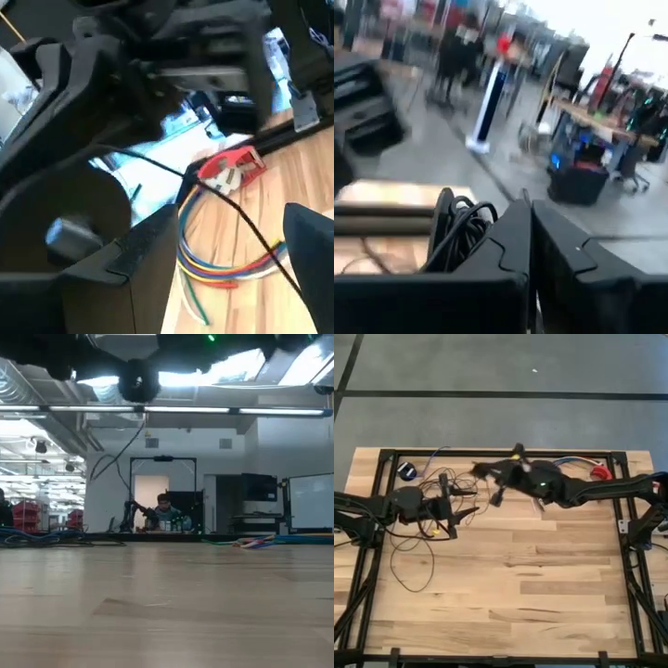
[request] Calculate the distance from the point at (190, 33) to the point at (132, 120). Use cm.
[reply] The actual distance between the point at (190, 33) and the point at (132, 120) is close to 5.5 cm.
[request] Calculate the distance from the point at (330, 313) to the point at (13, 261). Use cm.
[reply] The actual distance between the point at (330, 313) and the point at (13, 261) is close to 12.6 cm.
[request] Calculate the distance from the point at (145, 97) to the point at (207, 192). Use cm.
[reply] The actual distance between the point at (145, 97) and the point at (207, 192) is close to 53.1 cm.
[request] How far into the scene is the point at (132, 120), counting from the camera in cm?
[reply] The camera depth at the point at (132, 120) is 16.7 cm.
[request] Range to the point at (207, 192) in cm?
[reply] From where the picture was taken, the point at (207, 192) is about 67.0 cm away.
